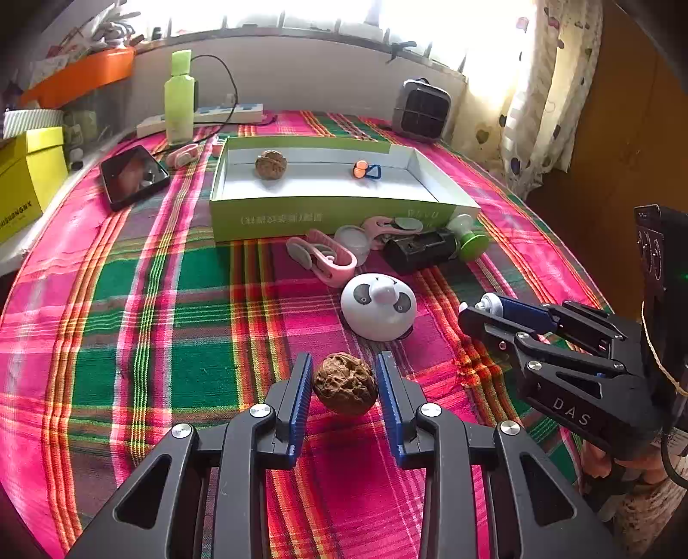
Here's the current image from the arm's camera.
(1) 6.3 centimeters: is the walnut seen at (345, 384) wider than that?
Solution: no
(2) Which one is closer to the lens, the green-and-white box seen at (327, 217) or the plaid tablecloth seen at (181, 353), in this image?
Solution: the plaid tablecloth
